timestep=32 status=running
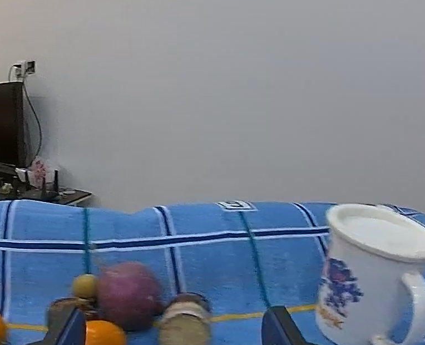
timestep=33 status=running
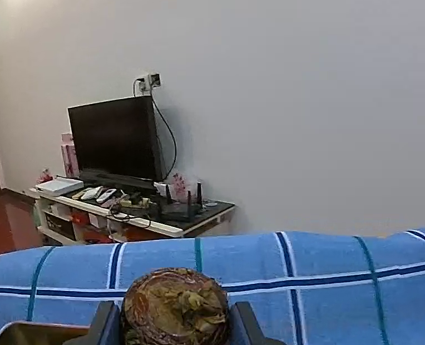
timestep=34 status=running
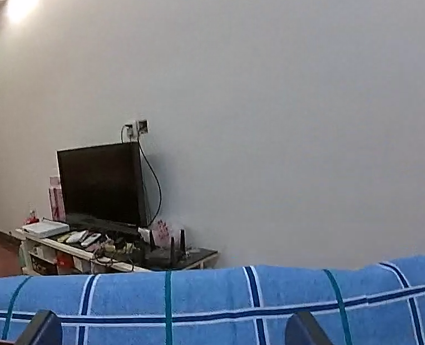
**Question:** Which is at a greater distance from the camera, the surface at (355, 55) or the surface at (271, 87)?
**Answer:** The surface at (271, 87).

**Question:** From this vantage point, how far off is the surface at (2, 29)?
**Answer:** 300.4cm.

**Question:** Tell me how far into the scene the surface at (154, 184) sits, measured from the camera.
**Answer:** 180.2cm.

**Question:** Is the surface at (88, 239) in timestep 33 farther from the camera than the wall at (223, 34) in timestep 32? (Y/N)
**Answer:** Y.

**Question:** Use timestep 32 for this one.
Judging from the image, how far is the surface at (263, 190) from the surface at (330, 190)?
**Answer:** 24.6cm.

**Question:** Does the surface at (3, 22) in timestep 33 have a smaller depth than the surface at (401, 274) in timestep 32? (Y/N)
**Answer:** N.

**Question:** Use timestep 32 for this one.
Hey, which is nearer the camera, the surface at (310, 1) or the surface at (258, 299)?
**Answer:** The surface at (258, 299).

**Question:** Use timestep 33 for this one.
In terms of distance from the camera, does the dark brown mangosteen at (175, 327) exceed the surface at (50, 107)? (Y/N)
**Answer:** N.

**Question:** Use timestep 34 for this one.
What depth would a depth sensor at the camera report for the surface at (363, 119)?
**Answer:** 116.9cm.

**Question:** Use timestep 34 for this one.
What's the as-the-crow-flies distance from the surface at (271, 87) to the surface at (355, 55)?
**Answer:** 37.9cm.

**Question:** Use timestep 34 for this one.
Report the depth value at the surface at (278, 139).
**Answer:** 138.3cm.

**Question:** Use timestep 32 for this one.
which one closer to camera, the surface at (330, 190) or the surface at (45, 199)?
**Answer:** The surface at (330, 190).

